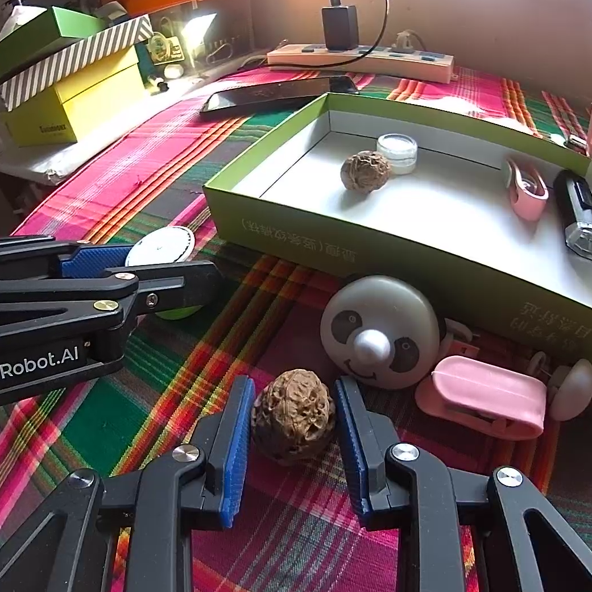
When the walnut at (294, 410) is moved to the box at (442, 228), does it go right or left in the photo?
Right.

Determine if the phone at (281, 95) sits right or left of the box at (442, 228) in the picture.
Left.

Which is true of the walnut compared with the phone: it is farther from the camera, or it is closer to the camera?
Closer.

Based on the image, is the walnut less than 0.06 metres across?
Yes.

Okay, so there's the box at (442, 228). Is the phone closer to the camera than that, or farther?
Farther.

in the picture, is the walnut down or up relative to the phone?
Down.

